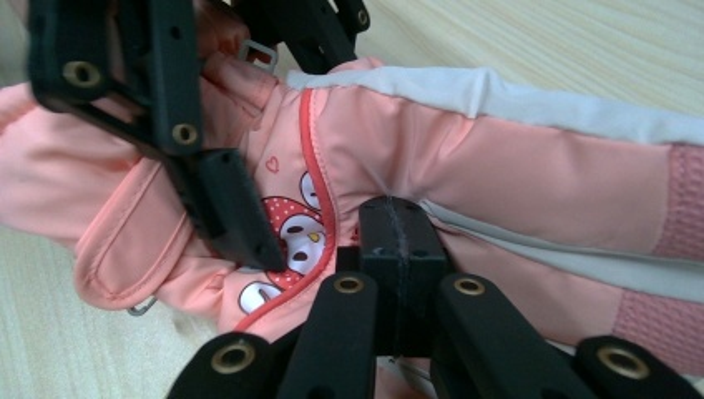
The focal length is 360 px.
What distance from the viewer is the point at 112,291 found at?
0.094m

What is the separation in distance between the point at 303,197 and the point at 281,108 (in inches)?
1.05

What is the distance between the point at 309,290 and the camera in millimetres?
99

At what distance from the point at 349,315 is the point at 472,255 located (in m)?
0.046

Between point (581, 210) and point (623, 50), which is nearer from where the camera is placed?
point (581, 210)

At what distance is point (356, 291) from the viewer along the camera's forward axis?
6.8 cm

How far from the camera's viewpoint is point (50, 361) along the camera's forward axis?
13.2 cm

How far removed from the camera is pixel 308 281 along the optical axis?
0.099 meters

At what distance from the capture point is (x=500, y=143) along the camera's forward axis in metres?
0.086

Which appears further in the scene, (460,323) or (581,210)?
(581,210)

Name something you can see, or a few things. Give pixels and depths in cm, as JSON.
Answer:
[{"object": "glove", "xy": [513, 167], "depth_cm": 8.5}]

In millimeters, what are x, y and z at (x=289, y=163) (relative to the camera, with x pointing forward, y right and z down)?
(103, -18, -10)

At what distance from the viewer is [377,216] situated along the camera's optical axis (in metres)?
0.092

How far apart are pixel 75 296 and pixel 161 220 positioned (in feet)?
0.231

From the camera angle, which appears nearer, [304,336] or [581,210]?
[304,336]

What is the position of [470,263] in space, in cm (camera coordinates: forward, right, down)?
(9.4, 3.1, 1.7)

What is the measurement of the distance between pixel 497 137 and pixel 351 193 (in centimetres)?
4.1

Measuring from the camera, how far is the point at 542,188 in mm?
84
